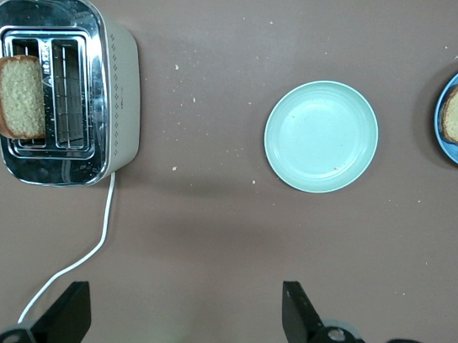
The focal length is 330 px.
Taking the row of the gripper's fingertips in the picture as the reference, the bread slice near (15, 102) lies above it.
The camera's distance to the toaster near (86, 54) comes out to 41 cm.
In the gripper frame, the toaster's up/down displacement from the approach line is 18 cm up.
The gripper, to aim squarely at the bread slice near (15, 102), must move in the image up.
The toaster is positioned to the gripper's left.
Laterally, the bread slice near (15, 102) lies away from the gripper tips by 23 cm left.
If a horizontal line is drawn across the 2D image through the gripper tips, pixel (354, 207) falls above it.
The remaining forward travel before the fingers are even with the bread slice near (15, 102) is 25 cm.
